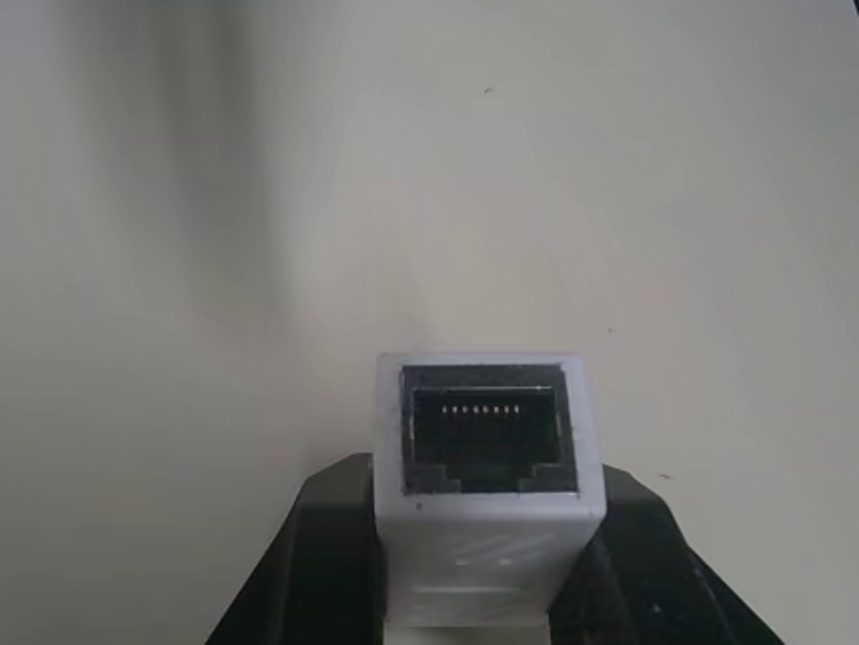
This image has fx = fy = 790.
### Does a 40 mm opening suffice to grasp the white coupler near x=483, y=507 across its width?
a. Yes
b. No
a.

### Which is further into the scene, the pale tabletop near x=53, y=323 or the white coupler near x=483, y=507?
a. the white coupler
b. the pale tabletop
b.

